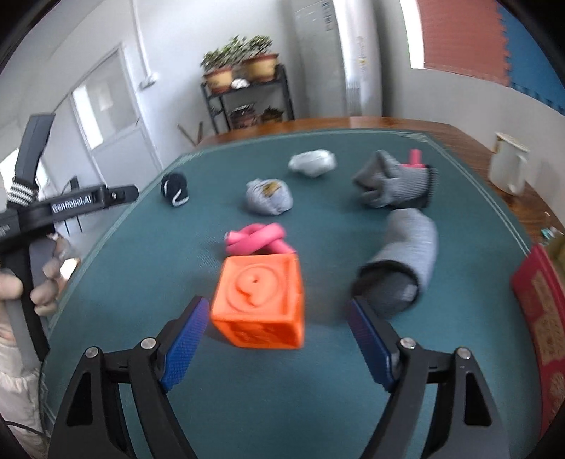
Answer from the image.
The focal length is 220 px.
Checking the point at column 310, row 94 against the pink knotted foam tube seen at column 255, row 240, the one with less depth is the pink knotted foam tube seen at column 255, row 240.
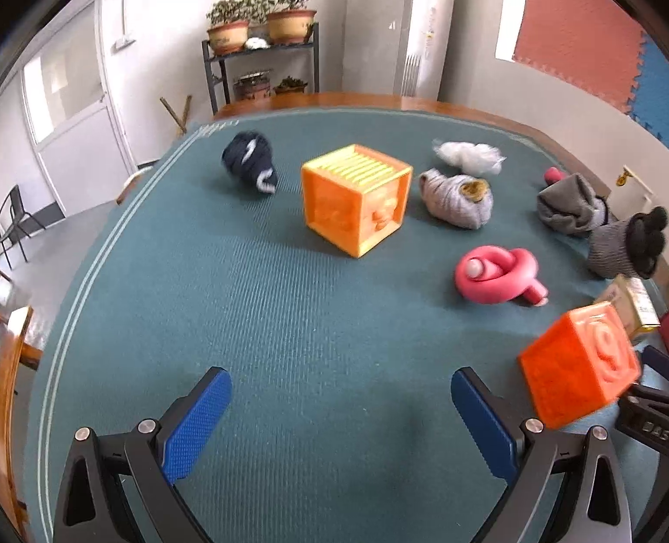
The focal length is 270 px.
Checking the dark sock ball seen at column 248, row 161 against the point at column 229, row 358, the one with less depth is the point at column 229, row 358.
